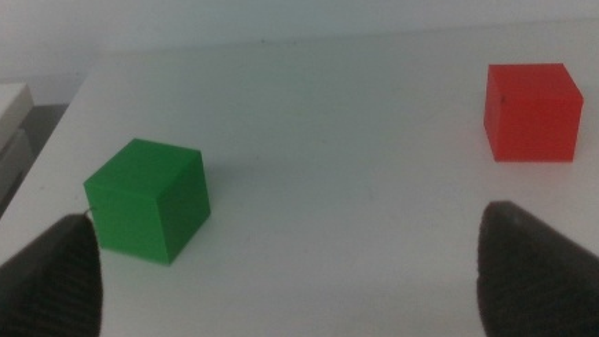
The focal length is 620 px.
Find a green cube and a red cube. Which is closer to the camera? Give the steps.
Green cube: at (146, 189), depth ≈ 36.7 cm
Red cube: at (533, 94), depth ≈ 42.1 cm
Depths: 36.7 < 42.1
Closer: green cube
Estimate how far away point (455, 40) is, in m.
0.628
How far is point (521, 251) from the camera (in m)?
0.101
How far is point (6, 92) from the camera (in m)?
0.611
